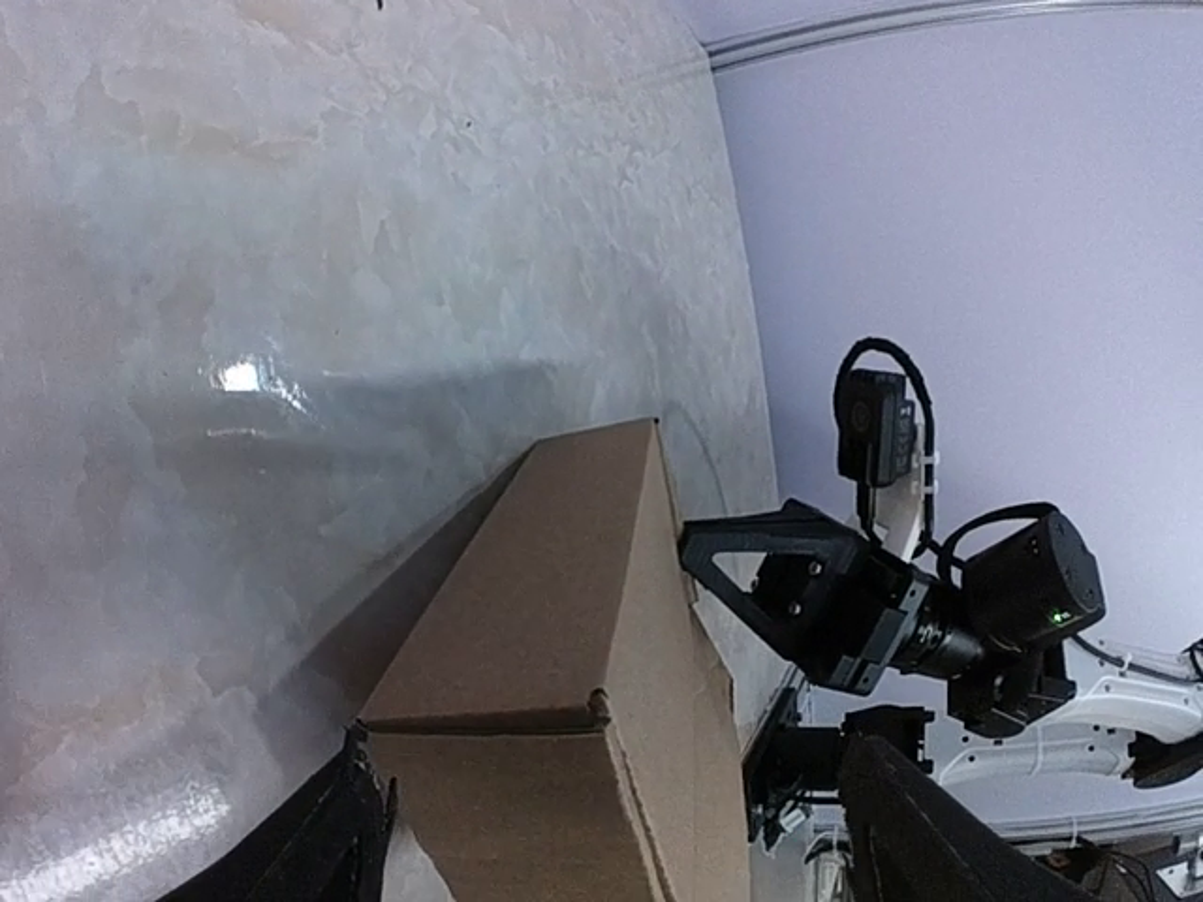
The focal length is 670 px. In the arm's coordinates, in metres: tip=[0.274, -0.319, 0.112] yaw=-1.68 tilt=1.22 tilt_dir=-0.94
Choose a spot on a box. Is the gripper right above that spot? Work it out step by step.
Box: at (549, 715)
Where the gripper would land: (379, 743)
Gap right in the picture ~ 0.012 m
Gap up in the picture ~ 0.007 m
Picture right, in the arm's axes = (cos(yaw), sin(yaw)) = (cos(-1.68), sin(-1.68)) = (-0.109, -0.994)
Picture up, in the arm's axes = (-sin(yaw), cos(yaw)) = (0.994, -0.109)
Move = gap right * picture right + gap up * picture up = 0.012 * (-0.109, -0.994) + 0.007 * (0.994, -0.109) = (0.006, -0.013) m
New position = tip + move = (0.274, -0.319) + (0.006, -0.013) = (0.280, -0.332) m
Distance to move = sqrt(0.006**2 + (-0.013)**2) = 0.014 m
Lined up (within 0.02 m)? 0.014 < 0.02, so yes
